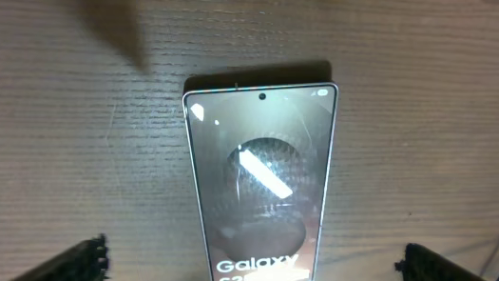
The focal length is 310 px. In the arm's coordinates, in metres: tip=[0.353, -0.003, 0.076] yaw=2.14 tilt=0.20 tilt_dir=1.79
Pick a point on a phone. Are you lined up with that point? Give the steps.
Phone: pixel (260, 128)
Spot straight below the gripper: (230, 141)
Gap right in the image ≈ 0.016 m
Gap up in the image ≈ 0.006 m
Image right, in the arm's axes = (cos(yaw), sin(yaw)) = (cos(2.14), sin(2.14)) = (-0.539, 0.842)
Image up, in the arm's axes = (-sin(yaw), cos(yaw)) = (-0.842, -0.539)
Move = gap right × image right + gap up × image up = 0.016 × (-0.539, 0.842) + 0.006 × (-0.842, -0.539) = (-0.014, 0.010) m
Target = tip + move = (0.353, -0.003) + (-0.014, 0.010) = (0.339, 0.007) m
Distance to move = √((-0.014)² + 0.010²) = 0.017 m
Lined up (within 0.02 m)? 0.017 < 0.02, so yes
